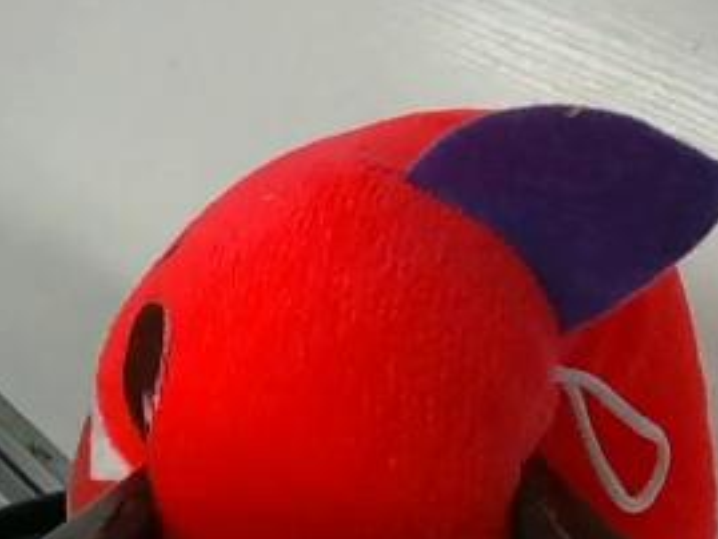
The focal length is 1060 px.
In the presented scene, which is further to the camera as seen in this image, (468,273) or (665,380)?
(665,380)

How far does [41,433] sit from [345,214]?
425 mm

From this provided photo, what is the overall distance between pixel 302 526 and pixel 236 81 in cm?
36.4

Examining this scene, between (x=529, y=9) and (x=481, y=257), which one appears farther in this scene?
(x=529, y=9)

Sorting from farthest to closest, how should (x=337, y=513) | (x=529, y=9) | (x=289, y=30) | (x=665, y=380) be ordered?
(x=289, y=30) → (x=529, y=9) → (x=665, y=380) → (x=337, y=513)

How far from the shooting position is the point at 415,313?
126mm

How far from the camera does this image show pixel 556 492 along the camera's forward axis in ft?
0.394

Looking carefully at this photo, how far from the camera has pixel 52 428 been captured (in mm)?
512

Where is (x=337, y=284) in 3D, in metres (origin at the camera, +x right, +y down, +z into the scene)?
(-0.003, 0.002, 0.128)

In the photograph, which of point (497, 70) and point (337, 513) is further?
point (497, 70)

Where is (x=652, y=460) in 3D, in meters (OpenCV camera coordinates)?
(0.044, 0.028, 0.154)

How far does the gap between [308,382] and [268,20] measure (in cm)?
35.6

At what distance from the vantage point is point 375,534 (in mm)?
120

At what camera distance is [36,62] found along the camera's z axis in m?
0.540

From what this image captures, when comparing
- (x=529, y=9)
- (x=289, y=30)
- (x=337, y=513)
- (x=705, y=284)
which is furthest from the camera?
(x=289, y=30)

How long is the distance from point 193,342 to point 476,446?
37 millimetres

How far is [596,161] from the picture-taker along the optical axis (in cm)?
13.4

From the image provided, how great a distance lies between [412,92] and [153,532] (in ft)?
1.025

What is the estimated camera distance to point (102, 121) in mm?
510

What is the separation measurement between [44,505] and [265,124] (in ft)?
0.694

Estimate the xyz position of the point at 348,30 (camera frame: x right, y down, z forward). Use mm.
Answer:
(-4, -96, 434)

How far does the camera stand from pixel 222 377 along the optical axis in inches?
5.00

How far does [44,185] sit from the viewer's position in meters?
0.530
